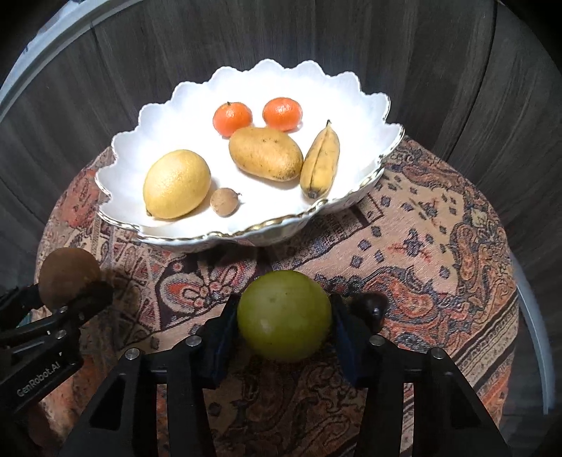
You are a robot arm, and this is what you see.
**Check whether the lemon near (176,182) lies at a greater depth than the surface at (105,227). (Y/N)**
N

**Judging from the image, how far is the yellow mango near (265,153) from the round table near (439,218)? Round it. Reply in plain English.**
The direct distance between the yellow mango near (265,153) and the round table near (439,218) works out to 17 cm.

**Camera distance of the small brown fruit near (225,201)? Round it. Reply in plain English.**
From the lens, the small brown fruit near (225,201) is about 16 cm away.

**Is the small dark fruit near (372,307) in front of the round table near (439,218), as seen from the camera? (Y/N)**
Y

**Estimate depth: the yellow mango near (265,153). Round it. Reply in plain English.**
The depth of the yellow mango near (265,153) is 17 cm.

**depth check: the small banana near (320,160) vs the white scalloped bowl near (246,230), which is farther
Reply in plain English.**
Comparing the small banana near (320,160) with the white scalloped bowl near (246,230), the object at greater depth is the small banana.

